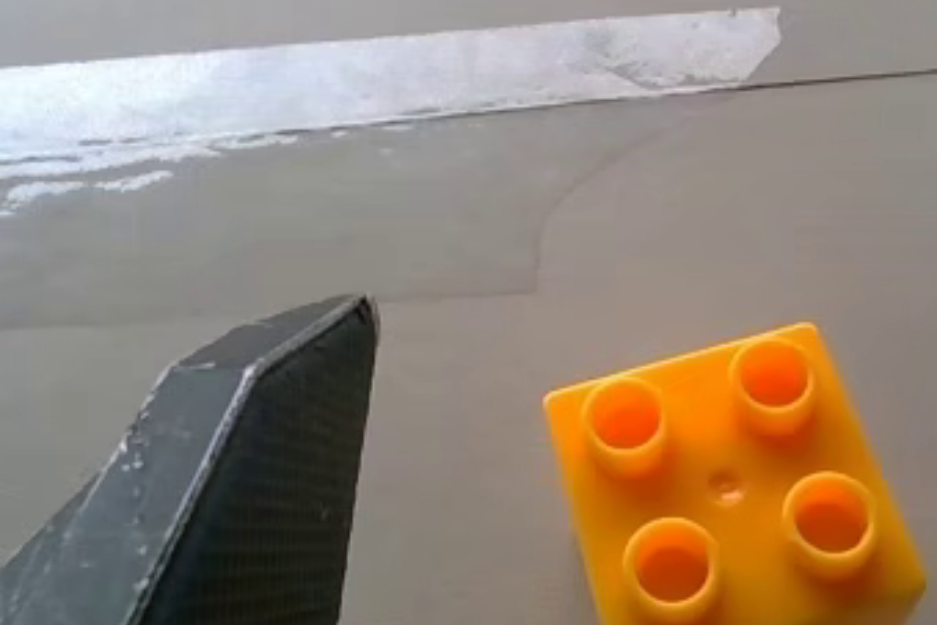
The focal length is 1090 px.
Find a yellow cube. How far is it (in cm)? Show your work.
Location: (731, 521)
Edges: (587, 575), (885, 486)
Size in pixels = √((885 - 587)² + (575 - 486)²) = 311 px
Actual size ≈ 2.9 cm
Distance = focal length × actual size / size in pixels = 1090 × 2.9 / 311 = 10.2 cm
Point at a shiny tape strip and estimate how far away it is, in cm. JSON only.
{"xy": [232, 94], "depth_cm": 18.7}
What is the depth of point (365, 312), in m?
0.10
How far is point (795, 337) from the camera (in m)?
0.11
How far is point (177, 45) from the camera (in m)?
0.20
